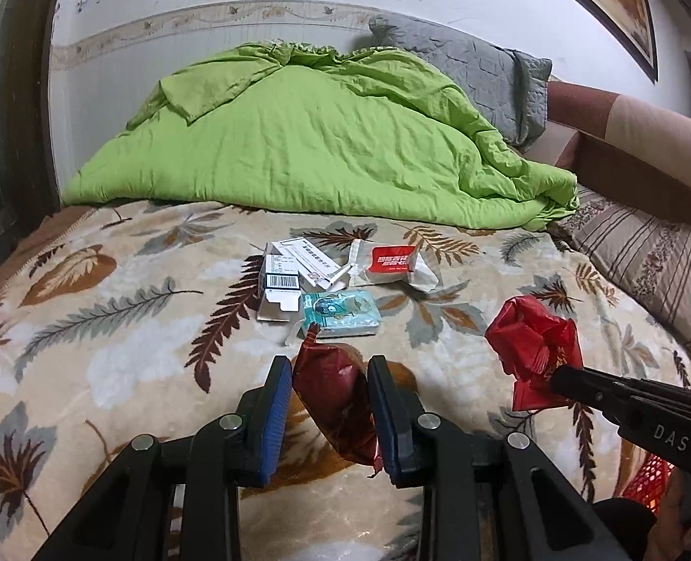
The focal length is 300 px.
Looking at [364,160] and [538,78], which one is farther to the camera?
[538,78]

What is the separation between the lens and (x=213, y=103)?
51.1cm

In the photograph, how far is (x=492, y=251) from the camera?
52.4cm

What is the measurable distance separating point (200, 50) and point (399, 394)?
1.045 metres

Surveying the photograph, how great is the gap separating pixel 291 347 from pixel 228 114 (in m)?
0.520

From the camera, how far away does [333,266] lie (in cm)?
37.0

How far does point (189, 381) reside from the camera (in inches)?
8.13

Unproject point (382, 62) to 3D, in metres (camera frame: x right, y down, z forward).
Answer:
(0.114, -0.621, 0.684)

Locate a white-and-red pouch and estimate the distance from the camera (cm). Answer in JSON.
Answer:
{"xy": [393, 265], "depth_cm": 36.2}

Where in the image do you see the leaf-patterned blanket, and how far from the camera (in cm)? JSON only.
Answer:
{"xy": [127, 352], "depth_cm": 21.4}

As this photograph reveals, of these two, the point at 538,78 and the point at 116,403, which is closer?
the point at 116,403

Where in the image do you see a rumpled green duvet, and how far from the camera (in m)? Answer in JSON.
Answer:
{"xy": [303, 133], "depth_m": 0.569}

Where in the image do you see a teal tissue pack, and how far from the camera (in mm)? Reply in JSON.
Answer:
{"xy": [339, 313], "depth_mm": 291}

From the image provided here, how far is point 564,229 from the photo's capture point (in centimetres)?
61.7

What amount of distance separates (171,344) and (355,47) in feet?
3.183

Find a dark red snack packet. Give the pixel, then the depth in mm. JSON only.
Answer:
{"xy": [337, 396], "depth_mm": 102}

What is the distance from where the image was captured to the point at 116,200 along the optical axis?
0.489 m

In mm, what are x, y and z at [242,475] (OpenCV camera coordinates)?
(-25, 48, 59)

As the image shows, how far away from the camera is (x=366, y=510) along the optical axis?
14.5 centimetres

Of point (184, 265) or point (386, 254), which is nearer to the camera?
point (184, 265)

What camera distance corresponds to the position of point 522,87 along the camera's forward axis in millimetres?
740

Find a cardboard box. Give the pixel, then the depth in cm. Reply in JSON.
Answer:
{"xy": [281, 281], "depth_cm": 29.4}

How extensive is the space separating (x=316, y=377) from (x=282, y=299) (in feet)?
0.584
